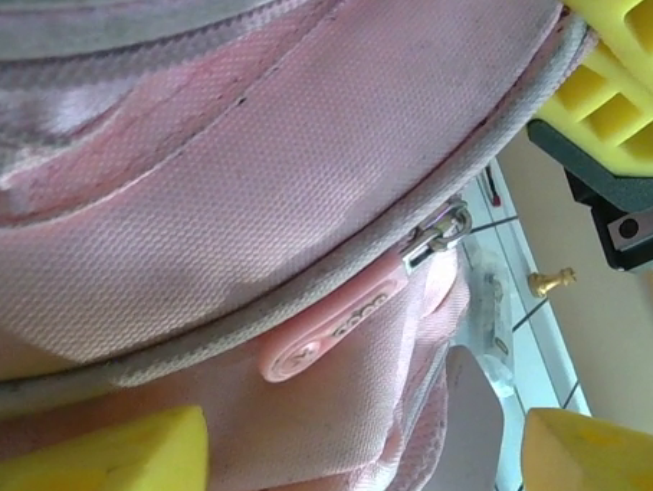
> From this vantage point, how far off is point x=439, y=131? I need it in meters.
0.092
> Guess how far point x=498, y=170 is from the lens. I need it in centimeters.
65.8
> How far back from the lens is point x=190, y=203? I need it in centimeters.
7.7
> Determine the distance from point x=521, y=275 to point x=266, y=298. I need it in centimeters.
56.1
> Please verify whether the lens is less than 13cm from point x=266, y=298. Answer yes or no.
yes
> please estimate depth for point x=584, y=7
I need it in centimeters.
10.0
